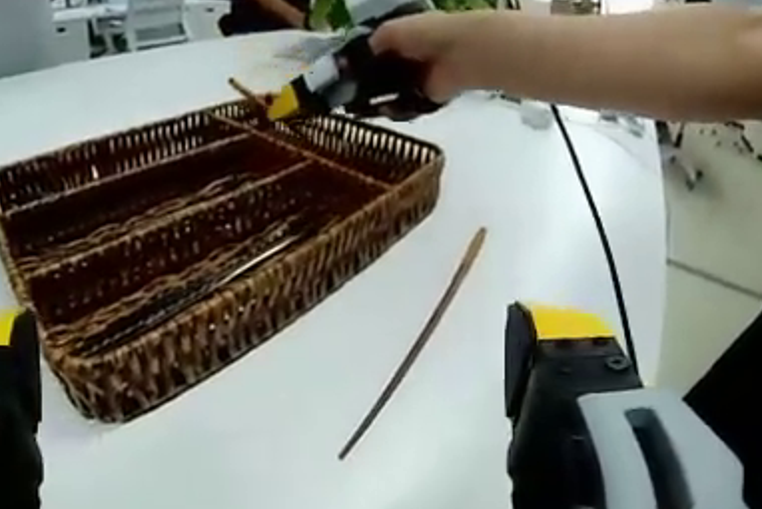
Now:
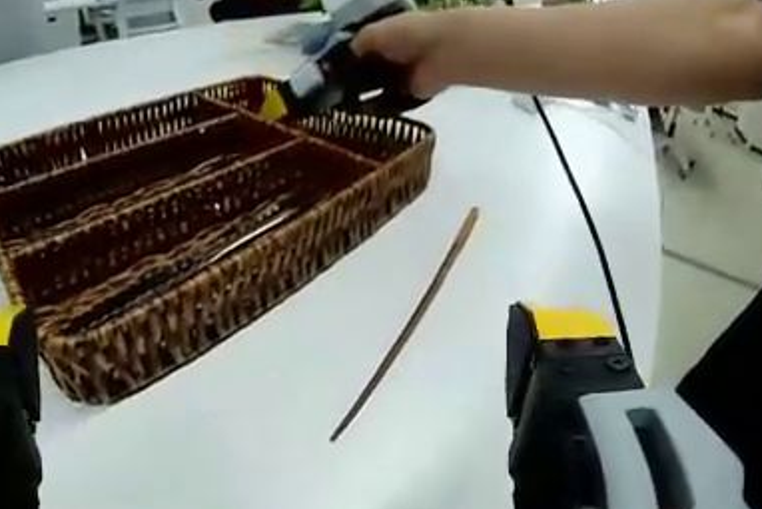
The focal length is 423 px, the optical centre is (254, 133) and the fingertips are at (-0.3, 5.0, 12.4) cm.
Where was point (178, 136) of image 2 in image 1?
[189, 156]
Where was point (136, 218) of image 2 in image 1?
[149, 239]
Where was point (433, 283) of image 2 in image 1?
[441, 303]
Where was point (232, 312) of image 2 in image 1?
[244, 333]
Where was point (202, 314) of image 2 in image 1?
[215, 335]
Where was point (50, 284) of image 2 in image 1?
[64, 303]
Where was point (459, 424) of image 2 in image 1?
[463, 438]
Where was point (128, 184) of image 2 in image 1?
[140, 204]
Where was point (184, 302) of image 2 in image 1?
[197, 325]
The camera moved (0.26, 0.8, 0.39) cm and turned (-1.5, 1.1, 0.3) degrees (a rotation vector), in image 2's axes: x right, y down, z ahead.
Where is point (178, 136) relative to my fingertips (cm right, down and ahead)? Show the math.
In image 1: (189, 156)
Lens distortion: small
Corrected for the turn = (189, 156) rotated by (1.5, -1.1, -0.3) degrees = (181, 145)
Parallax in y = 145 − 136 = 9 px, too small to triangulate
Estimated depth ≈ 37.2 cm
Right of the camera = (x − centre x) × depth / focal length = (178 − 254) × 37.2 / 423 = -6.7 cm
Down from the camera = (y − centre y) × depth / focal length = (136 − 133) × 37.2 / 423 = 0.3 cm
From the fingertips = (right, down, depth) − fingertips = (-6.7, 0.3, 37.2) − (-0.3, 5.0, 12.4) = (-6.4, -4.7, 24.8) cm
Between the fingers? no
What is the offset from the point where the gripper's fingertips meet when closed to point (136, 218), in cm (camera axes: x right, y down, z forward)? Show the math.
In image 1: (149, 239)
Lens distortion: too large to triangulate
Estimated depth ≈ 26.1 cm
Right of the camera ≈ -7.6 cm
Down from the camera ≈ 5.5 cm
From the fingertips = (right, down, depth) − fingertips = (-7.6, 5.5, 26.1) − (-0.3, 5.0, 12.4) = (-7.3, 0.5, 13.7) cm
Between the fingers? no
